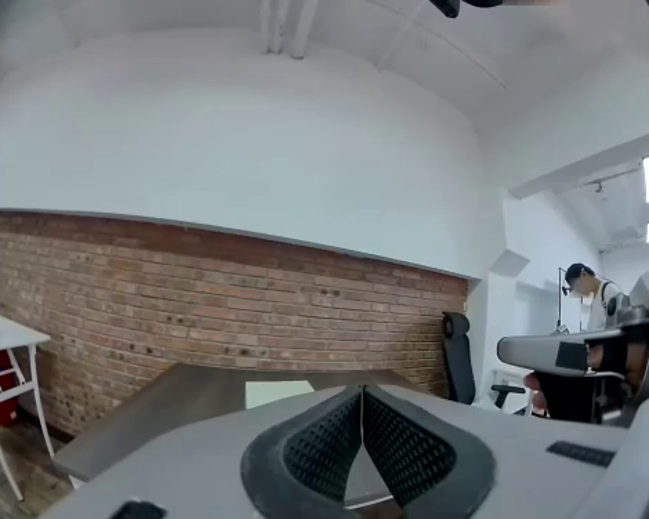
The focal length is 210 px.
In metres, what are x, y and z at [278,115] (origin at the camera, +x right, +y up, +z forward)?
(-0.289, 0.843, 1.121)

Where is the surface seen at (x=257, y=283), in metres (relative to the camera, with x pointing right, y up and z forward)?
(-0.348, -0.121, 1.073)

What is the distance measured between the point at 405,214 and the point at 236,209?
0.923m

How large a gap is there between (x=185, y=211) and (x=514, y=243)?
2.017m

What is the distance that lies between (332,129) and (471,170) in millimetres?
1213

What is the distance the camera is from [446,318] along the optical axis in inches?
44.24

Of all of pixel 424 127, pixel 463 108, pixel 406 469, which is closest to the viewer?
pixel 406 469

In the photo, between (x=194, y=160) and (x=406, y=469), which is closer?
(x=406, y=469)

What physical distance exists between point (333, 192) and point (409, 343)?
1.031 metres

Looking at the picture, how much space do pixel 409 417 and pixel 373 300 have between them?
1178mm

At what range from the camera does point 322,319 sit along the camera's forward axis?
1.110 m

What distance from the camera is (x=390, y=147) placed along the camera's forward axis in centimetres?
126.5

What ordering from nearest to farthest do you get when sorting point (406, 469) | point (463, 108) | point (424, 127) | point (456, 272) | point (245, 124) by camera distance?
point (406, 469) → point (245, 124) → point (456, 272) → point (424, 127) → point (463, 108)

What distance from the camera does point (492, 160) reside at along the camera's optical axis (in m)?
1.399

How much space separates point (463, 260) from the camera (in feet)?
4.106

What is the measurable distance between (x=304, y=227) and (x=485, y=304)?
4.382ft

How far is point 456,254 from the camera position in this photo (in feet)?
4.077

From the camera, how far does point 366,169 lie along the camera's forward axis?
1.184m

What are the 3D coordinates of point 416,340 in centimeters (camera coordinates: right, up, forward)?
(59.5, -53.0, 121.1)

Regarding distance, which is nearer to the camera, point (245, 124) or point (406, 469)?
point (406, 469)

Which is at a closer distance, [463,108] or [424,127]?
[424,127]

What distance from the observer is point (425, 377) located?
117.7 cm

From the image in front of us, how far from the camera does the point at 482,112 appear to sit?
1.531 meters
